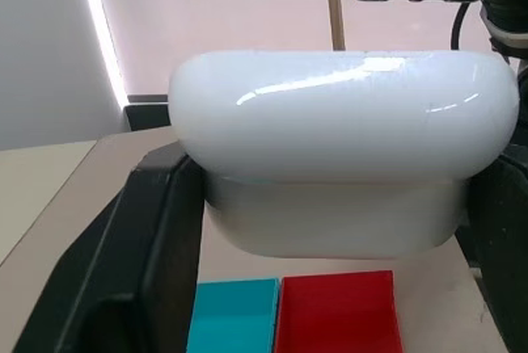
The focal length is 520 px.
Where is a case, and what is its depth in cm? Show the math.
Position in the image: (343, 142)
Edges: (189, 155), (498, 155)
Span in the image = 498 − 189 = 309 px
Physical span ≈ 4.8 cm
Depth = focal length × physical span / span in the image = 520 × 4.8 / 309 = 8.1 cm
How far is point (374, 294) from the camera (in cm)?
34.6
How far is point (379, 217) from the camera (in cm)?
9.3
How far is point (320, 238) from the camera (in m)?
0.097
